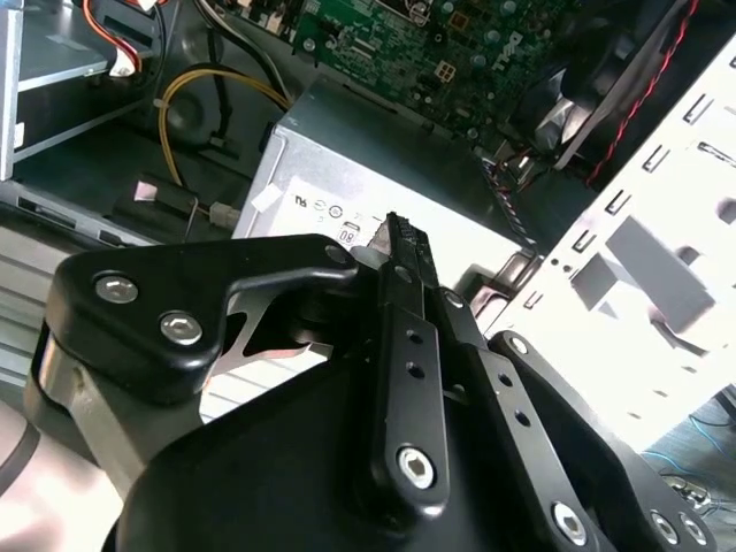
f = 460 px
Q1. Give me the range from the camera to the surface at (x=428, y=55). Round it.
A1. roughly 31 centimeters

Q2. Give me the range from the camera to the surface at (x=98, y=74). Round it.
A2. roughly 26 centimeters

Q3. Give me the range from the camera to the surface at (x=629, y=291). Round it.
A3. roughly 41 centimeters

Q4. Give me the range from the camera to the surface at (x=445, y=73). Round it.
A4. roughly 31 centimeters

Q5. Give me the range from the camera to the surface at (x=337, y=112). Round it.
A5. roughly 27 centimeters

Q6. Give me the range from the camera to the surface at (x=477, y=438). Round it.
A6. roughly 8 centimeters

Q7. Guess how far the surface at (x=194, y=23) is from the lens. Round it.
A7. roughly 31 centimeters

